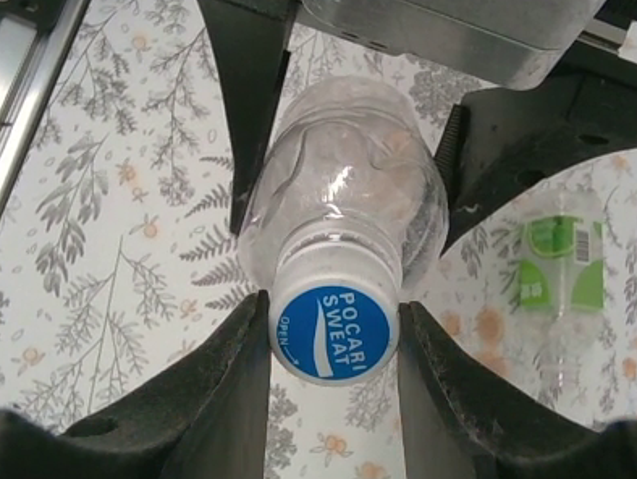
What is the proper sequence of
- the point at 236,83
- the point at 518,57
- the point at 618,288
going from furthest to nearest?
the point at 618,288 → the point at 236,83 → the point at 518,57

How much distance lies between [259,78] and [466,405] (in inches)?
4.57

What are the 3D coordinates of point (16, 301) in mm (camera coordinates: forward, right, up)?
(400, -186, -38)

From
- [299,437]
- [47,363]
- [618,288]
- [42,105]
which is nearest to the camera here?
[299,437]

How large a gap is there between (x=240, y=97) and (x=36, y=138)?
0.291 m

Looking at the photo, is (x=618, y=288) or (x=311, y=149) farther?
(x=618, y=288)

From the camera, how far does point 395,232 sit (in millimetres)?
183

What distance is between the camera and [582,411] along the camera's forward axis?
0.550 meters

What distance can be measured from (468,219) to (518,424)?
0.447 ft

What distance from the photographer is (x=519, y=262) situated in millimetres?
543

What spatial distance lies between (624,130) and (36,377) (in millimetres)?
367

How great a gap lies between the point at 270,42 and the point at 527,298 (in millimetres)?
426

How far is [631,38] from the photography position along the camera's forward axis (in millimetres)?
661

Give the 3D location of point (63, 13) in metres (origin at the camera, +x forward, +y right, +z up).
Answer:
(0.442, -0.175, 0.156)

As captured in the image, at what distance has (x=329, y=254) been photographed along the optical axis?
0.471 feet

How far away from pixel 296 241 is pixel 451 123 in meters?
0.101

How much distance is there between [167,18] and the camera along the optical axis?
0.469 meters

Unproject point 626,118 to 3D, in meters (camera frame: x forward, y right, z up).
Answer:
(0.144, 0.072, 0.028)

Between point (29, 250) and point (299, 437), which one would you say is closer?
point (299, 437)

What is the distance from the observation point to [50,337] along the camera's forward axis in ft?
1.323

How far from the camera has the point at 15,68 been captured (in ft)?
1.391

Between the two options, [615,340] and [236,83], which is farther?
[615,340]

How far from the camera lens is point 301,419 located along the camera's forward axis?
7.9 centimetres
